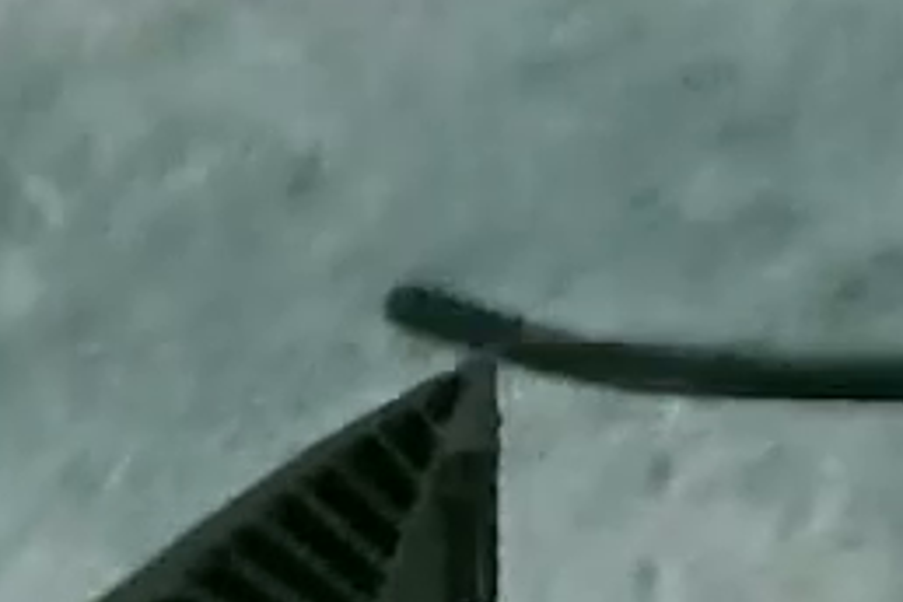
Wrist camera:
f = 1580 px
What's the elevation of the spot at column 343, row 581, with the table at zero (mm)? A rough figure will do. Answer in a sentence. Its height is 69 millimetres.
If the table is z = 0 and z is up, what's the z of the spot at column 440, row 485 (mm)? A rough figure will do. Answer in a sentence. It's 58 millimetres up.
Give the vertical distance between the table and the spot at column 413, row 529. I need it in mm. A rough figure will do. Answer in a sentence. Its height is 64 millimetres.
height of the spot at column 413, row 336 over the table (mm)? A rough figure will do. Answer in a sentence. Its height is 0 millimetres.
